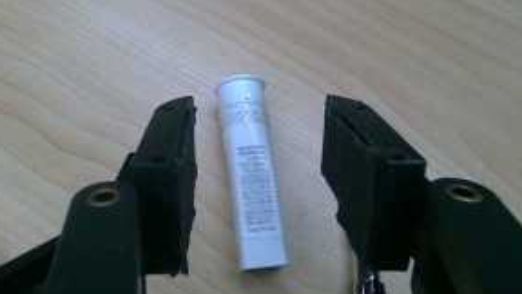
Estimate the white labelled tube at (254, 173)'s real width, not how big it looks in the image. 1.9 centimetres
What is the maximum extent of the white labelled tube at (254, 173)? 8.7 centimetres
